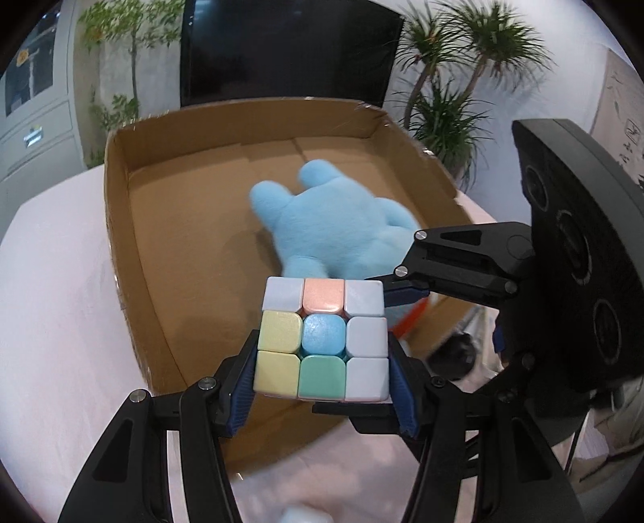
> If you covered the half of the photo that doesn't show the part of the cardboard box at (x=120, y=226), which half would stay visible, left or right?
left
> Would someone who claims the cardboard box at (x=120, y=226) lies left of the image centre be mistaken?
no
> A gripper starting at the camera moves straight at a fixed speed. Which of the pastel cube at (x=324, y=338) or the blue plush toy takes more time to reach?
the blue plush toy
